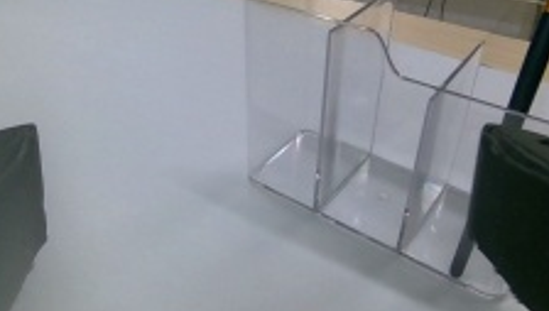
Between point x=518, y=121 and point x=145, y=6, which is at greater depth?
It's point x=145, y=6.

How much distance separates the camera from point x=359, y=219? Measure in centimeters. A rough figure will do.
About 24 cm from the camera.

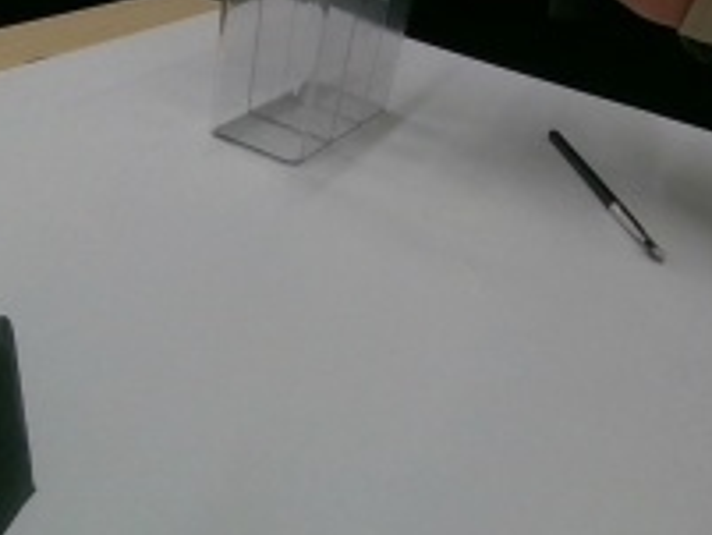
Between point x=611, y=373 and point x=19, y=19, which is at greater depth?
It's point x=19, y=19.

How much distance separates the camera from point x=125, y=54? Measure in centimeters. A rough figure will do.
About 52 cm from the camera.

